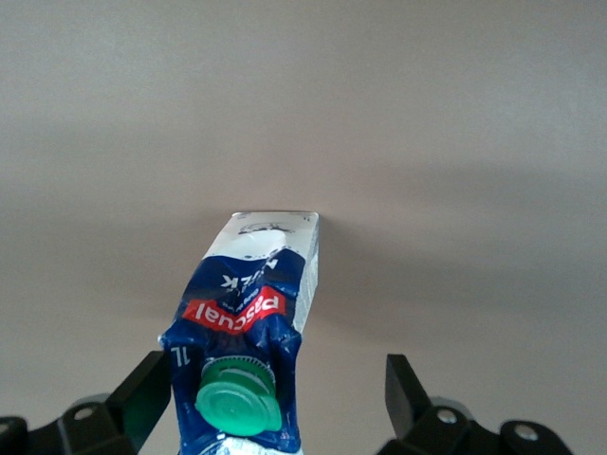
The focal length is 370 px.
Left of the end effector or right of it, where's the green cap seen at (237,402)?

For the green cap seen at (237,402), it's left.

